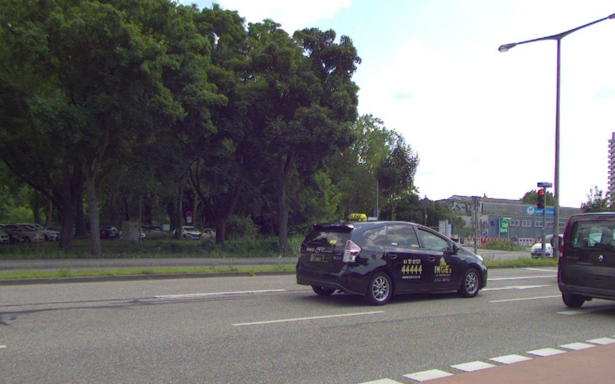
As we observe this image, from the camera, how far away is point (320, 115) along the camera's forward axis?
84.9 feet

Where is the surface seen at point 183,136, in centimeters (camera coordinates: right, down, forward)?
(-954, -411, 4072)

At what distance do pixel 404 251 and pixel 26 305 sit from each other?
6949mm

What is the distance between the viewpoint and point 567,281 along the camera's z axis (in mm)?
10214

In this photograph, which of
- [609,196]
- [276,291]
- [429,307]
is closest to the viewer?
[429,307]

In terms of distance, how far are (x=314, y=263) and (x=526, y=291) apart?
528 cm

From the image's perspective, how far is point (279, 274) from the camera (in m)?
14.1

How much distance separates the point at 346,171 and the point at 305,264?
62.6 m

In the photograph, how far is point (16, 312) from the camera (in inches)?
300

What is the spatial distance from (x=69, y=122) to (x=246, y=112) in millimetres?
9955

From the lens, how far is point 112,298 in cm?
917

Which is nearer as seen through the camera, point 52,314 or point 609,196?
point 52,314

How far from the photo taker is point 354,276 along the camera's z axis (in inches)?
387

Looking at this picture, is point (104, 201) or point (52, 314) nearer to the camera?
point (52, 314)

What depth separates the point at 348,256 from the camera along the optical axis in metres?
9.83

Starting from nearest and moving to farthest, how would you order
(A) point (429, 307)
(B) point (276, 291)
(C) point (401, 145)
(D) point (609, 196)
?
1. (A) point (429, 307)
2. (B) point (276, 291)
3. (C) point (401, 145)
4. (D) point (609, 196)

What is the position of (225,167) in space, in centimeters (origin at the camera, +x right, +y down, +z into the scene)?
(-436, -124, 2813)

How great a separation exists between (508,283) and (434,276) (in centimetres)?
355

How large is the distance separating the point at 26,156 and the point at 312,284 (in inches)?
1033

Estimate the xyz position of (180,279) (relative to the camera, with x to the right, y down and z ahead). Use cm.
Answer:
(-301, 199, 1239)

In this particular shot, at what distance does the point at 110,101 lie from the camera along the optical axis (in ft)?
67.9

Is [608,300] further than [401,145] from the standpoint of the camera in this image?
No

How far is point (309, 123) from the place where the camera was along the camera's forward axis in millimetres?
29593
